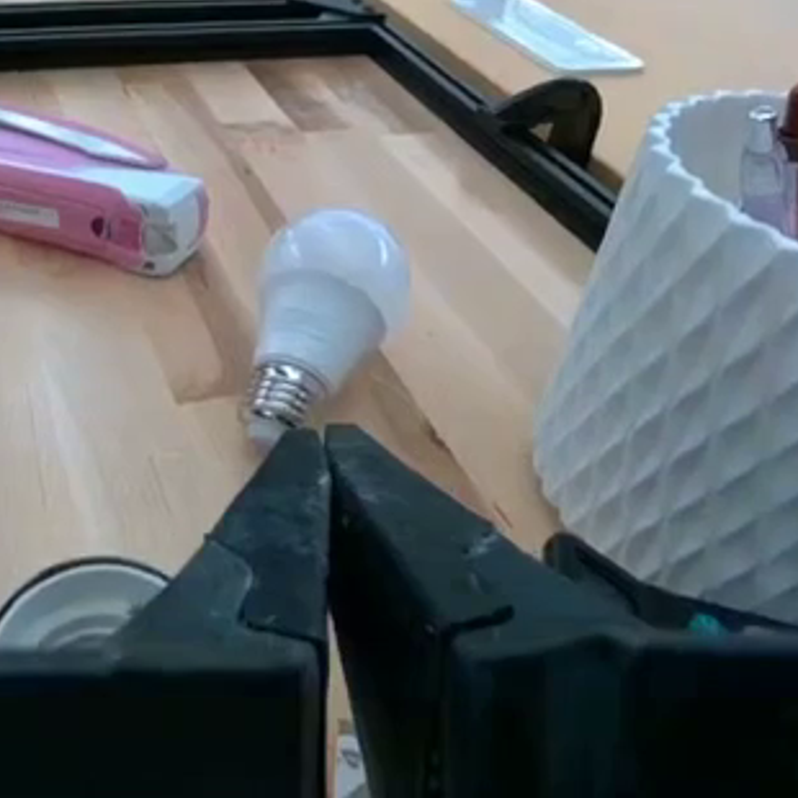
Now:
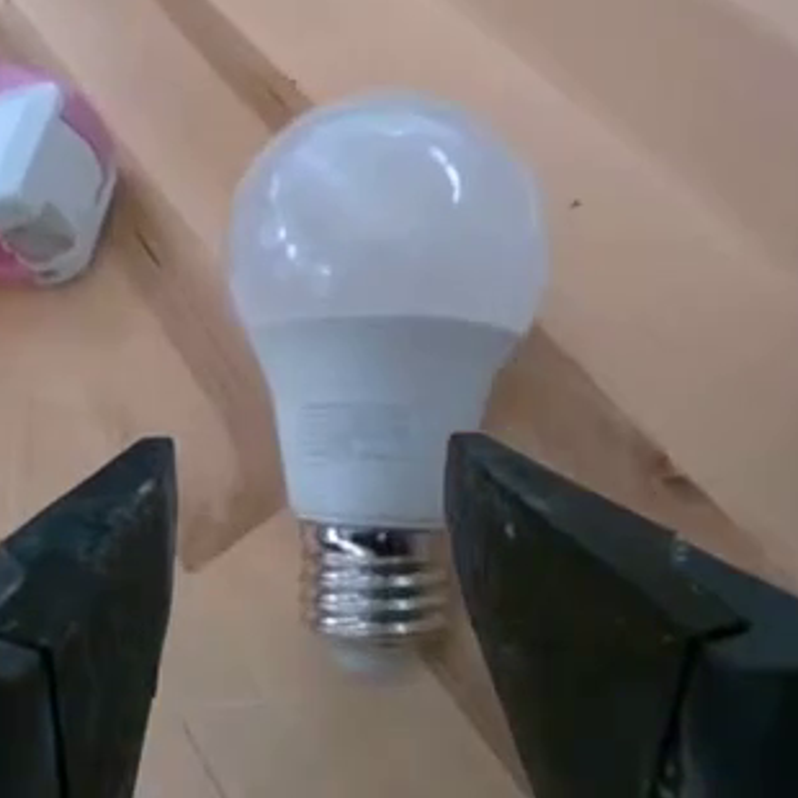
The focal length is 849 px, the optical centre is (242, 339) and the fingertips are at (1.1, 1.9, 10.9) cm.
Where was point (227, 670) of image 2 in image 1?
[183, 443]
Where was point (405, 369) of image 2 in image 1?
[336, 308]
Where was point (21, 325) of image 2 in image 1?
[119, 286]
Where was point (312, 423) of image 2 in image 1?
[287, 321]
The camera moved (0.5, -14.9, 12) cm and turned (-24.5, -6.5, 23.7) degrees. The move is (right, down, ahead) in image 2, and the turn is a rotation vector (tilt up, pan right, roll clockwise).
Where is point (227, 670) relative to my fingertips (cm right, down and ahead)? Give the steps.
Match in image 1: (183, 443)
Lens distortion: small
Without the rotation = (183, 443) rotated by (24.5, 6.5, -23.7) degrees = (249, 77)
Disparity in y = 77 - 670 = -593 px
Pixels from centre = 77 - 339 = -262 px
Depth = (focal length * move down - pixels from centre * move ahead) / disparity = (849 * (-14.9) - (-262) * 12) / (-593) = (-12650.1 - (-3144)) / (-593) = -9506.1 / (-593) = 16.0 cm
Right of the camera = (x - centre x) * depth / focal length = (227 - 242) * 16.0 / 849 = -0.3 cm
Down from the camera = (y - centre y) * depth / focal length = (670 - 339) * 16.0 / 849 = 6.2 cm
From the fingertips = (right, down, depth) - fingertips = (-0.3, 6.2, 16.0) - (1.1, 1.9, 10.9) = (-1.4, 4.3, 5.1) cm
Would closing now pinch that exact spot? no
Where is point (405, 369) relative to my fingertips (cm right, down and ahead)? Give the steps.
Match in image 1: (336, 308)
Lens distortion: small
Without the rotation = (336, 308) rotated by (24.5, 6.5, -23.7) degrees = (346, -144)
Disparity in y = -144 - 369 = -513 px
Pixels from centre = -144 - 339 = -483 px
Depth = (focal length * move down - pixels from centre * move ahead) / disparity = (849 * (-14.9) - (-483) * 12) / (-513) = (-12650.1 - (-5796)) / (-513) = -6854.1 / (-513) = 13.4 cm
Right of the camera = (x - centre x) * depth / focal length = (405 - 242) * 13.4 / 849 = 2.6 cm
Down from the camera = (y - centre y) * depth / focal length = (369 - 339) * 13.4 / 849 = 0.5 cm
From the fingertips = (right, down, depth) - fingertips = (2.6, 0.5, 13.4) - (1.1, 1.9, 10.9) = (1.5, -1.4, 2.5) cm
Would closing now pinch that exact spot? no
